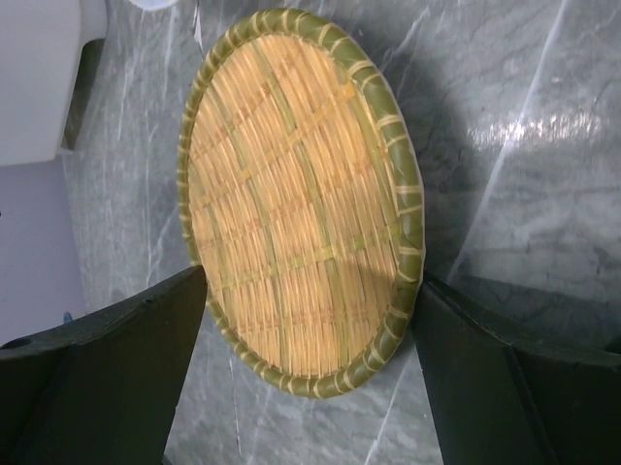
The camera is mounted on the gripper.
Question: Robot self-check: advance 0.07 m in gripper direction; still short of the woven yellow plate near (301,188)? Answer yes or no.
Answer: no

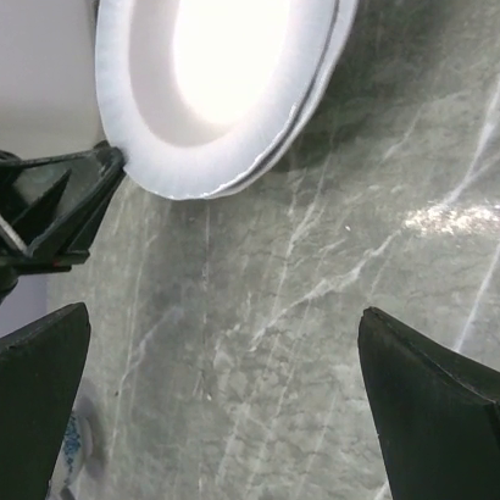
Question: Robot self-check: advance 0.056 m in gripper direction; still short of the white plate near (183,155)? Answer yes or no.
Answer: yes

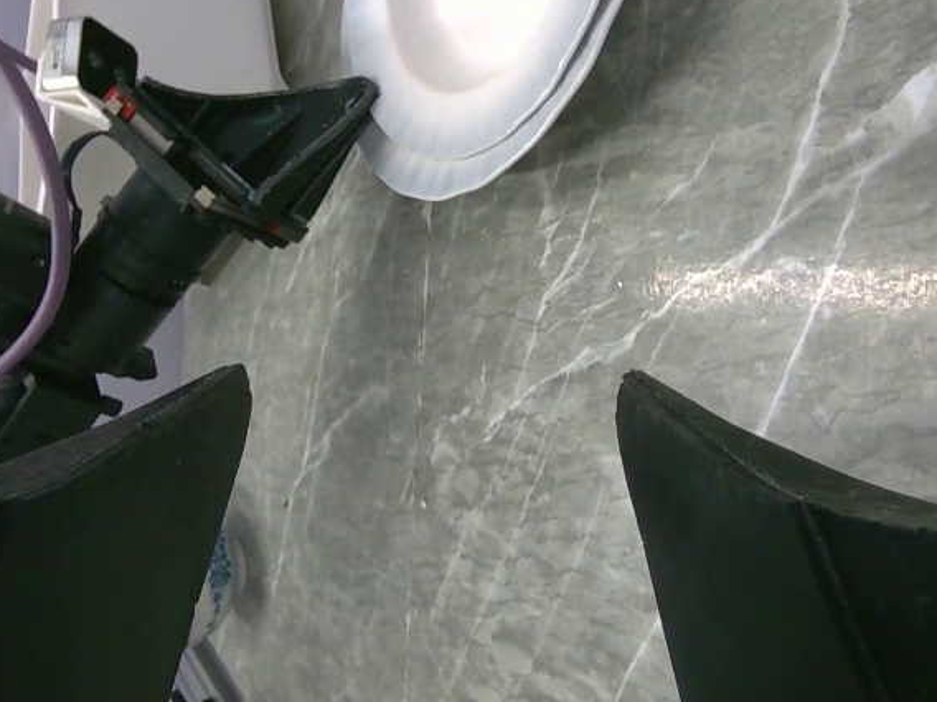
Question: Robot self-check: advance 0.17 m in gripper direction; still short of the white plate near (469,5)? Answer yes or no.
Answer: yes

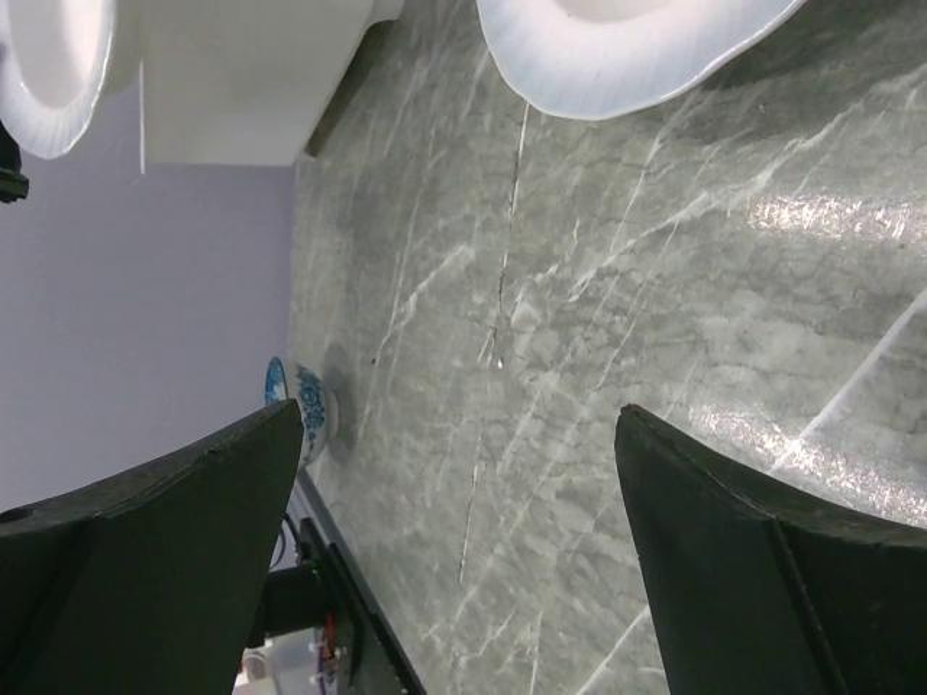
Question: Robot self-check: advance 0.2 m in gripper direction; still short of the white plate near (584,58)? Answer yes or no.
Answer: no

